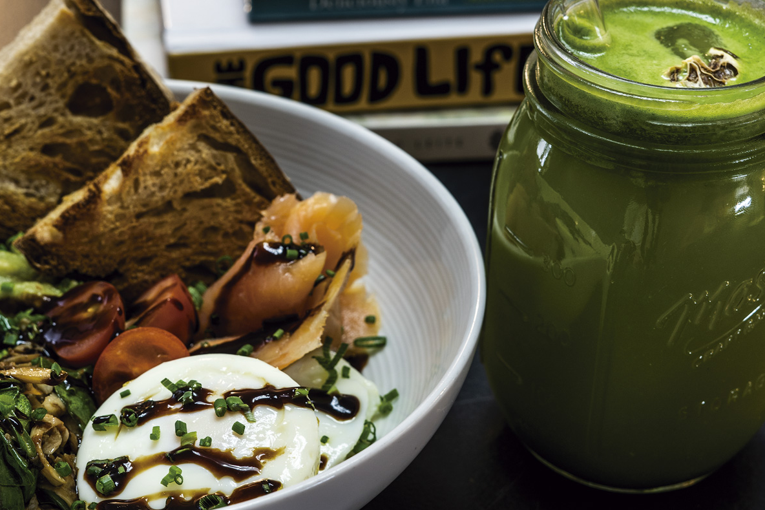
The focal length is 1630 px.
How far does the halved cherry tomato at 134,357 lie from the point of view of this shot? 0.426 m
closer one? the toasted sourdough bread slice at 38,116 / the glass mason jar the glass mason jar
How far is pixel 343,231 from where the picture was taken? 0.456 m
depth from camera for pixel 239,287 0.450 m
Give me the depth of pixel 565,446. 0.424 m
